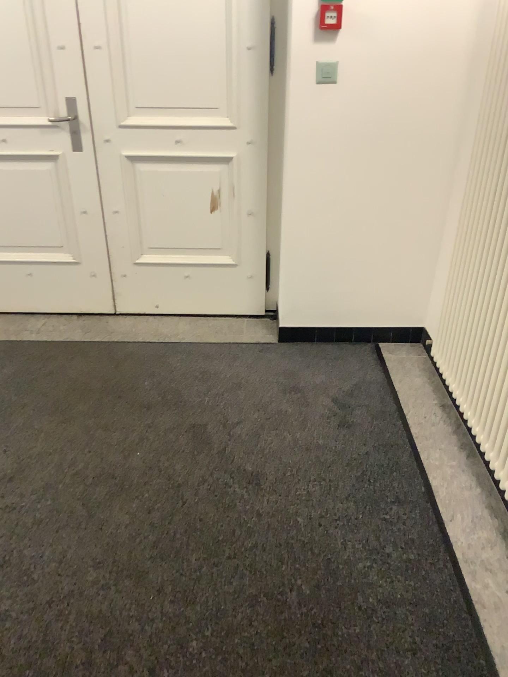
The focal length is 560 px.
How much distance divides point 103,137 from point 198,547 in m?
1.98

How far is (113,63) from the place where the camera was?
261cm

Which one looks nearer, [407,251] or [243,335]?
[407,251]

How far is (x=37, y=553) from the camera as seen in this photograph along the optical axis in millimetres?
1751

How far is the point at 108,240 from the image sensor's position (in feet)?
9.86

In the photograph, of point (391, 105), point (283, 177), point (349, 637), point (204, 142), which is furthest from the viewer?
point (204, 142)

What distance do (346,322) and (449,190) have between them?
821 millimetres

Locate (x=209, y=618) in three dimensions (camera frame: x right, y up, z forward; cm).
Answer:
(-12, -80, 156)

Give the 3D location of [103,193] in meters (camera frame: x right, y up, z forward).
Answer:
(-0.77, 0.71, 2.88)

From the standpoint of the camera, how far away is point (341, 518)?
6.17 feet

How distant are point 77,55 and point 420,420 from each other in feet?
7.36

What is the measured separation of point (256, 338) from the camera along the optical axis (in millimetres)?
2986

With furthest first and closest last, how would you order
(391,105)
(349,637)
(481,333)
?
(391,105), (481,333), (349,637)

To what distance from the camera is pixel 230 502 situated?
6.38 ft

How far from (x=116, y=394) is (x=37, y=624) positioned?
3.67 ft

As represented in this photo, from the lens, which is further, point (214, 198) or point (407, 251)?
point (214, 198)

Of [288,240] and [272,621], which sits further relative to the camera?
[288,240]

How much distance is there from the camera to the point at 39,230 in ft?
9.82

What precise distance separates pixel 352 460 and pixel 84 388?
1244mm

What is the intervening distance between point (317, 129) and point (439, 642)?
1.96 meters

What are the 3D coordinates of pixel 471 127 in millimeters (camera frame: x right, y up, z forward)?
(794, 744, 2049)

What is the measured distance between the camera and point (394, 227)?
2.66 m

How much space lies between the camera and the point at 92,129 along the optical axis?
108 inches
